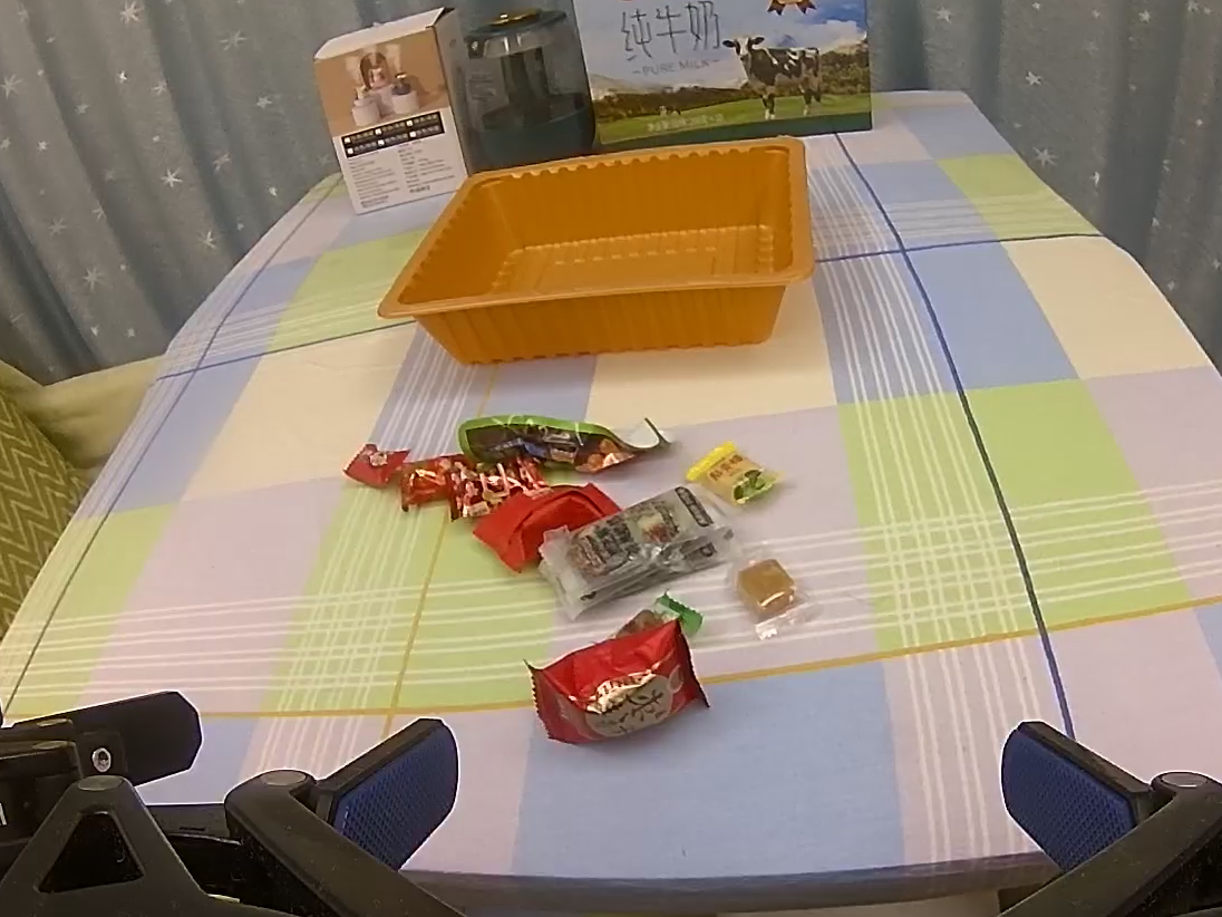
Straight-line distance, the red packet at [621, 682] to the blue milk carton at [721, 52]: 65.3 centimeters.
The estimated width of the red packet at [621, 682] is 3.9 centimeters.
By my estimate, the empty orange tray is 51.0 centimeters from the camera.
When the blue milk carton and the yellow sweet are compared by distance to the camera, the closer is the yellow sweet.
Of the brown caramel and the green packet at [554, 440], the more remote from the camera is the green packet.
Of the red packet at [621, 682] and the white box, the one in front from the camera's view is the red packet.
